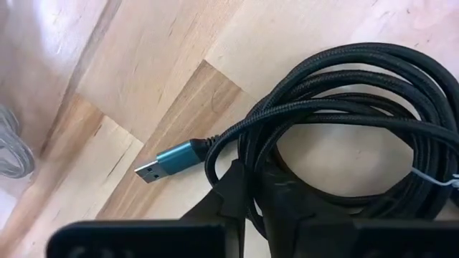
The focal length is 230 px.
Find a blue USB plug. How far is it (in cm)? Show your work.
Position in the image: (168, 163)
Opposite edges: (169, 149), (179, 171)
Apparent size = √((179 − 169)² + (171 − 149)²) = 24 px
Actual size ≈ 1.2 cm
Depth = focal length × actual size / apparent size = 230 × 1.2 / 24 = 11.5 cm
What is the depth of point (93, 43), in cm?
10.2
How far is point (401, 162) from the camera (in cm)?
9.8
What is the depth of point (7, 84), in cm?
11.3
